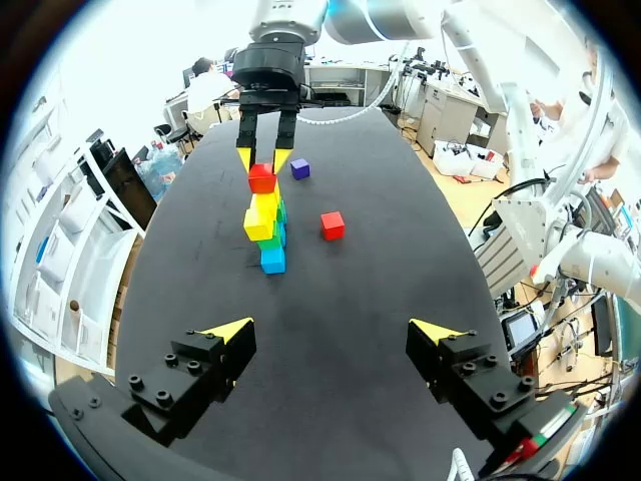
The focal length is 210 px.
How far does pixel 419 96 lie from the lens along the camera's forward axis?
1781 millimetres

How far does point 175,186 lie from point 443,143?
2.135 meters

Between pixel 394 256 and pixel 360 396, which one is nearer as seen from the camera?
pixel 360 396

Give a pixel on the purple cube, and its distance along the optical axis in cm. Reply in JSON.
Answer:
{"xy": [298, 168], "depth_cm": 41.0}

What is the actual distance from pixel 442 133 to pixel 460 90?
2.151ft

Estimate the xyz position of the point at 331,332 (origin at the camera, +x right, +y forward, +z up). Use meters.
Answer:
(0.001, 0.262, -0.114)

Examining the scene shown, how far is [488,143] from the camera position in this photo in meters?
1.642

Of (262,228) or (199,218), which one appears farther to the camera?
(199,218)

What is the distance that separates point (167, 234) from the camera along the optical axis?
1.161ft

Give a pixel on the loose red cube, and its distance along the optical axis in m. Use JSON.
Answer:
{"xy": [333, 225], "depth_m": 0.323}

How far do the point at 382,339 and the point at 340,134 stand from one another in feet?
1.773

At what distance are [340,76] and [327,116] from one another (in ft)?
7.825

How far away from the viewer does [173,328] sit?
0.823 feet

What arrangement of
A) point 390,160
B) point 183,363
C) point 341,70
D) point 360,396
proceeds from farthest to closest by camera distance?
point 341,70
point 390,160
point 360,396
point 183,363

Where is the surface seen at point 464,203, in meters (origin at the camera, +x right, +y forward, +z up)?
(1.157, 1.531, 0.360)

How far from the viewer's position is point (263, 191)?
269 mm

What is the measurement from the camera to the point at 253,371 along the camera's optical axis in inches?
8.98

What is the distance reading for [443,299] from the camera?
28.3 centimetres

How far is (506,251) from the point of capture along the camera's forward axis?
48.1cm
